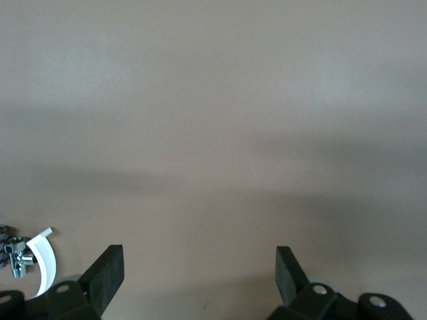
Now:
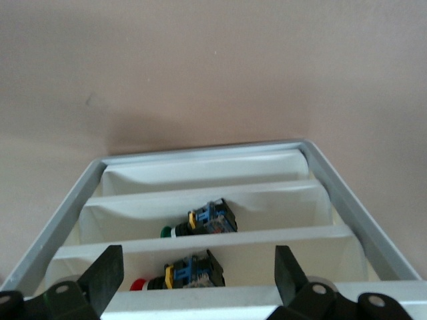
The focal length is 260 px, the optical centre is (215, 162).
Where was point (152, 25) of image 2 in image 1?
[254, 257]
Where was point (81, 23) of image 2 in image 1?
[207, 261]
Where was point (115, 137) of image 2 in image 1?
out of view
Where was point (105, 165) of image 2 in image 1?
out of view
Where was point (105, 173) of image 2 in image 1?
out of view
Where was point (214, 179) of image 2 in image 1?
out of view
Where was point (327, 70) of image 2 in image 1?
[373, 266]
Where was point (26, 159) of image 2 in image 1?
out of view
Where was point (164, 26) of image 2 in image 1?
[261, 256]
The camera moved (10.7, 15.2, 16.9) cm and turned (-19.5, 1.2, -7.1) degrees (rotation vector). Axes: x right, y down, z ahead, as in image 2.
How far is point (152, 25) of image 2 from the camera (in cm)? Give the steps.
Match in image 1: (254, 257)
Lens distortion: small
Corrected for the turn = (254, 257) rotated by (19.5, -1.2, 7.1) degrees = (240, 168)
Disparity in y = 168 − 25 = 143 px
Pixels from centre = 168 − 162 = 6 px
Depth = (focal length × move down − pixels from centre × move ahead) ÷ disparity = (260 × 15.2 − 6 × 16.9) ÷ 143 = (3952 − 101.4) ÷ 143 = 3850.6 ÷ 143 = 26.9 cm
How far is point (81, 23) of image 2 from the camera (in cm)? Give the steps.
Match in image 1: (207, 261)
Lens distortion: small
Corrected for the turn = (207, 261) rotated by (19.5, -1.2, 7.1) degrees = (196, 166)
Disparity in y = 166 − 23 = 143 px
Pixels from centre = 166 − 162 = 4 px
Depth = (focal length × move down − pixels from centre × move ahead) ÷ disparity = (260 × 15.2 − 4 × 16.9) ÷ 143 = (3952 − 67.6) ÷ 143 = 3884.4 ÷ 143 = 27.2 cm
